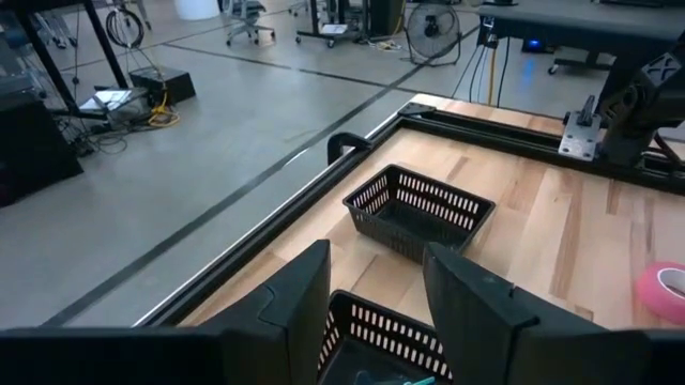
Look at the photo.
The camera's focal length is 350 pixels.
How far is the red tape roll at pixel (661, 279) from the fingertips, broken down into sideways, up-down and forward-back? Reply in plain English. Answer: That's 13.0 inches right, 6.2 inches down and 8.7 inches forward.
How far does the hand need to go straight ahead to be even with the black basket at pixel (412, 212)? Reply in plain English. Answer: 14.1 inches in the pointing direction.
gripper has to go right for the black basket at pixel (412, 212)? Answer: Yes
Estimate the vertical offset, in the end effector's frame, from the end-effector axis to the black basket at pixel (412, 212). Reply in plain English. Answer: The TCP, moving up or down in the gripper's own frame to center on the black basket at pixel (412, 212), needs to go 5.3 inches down.
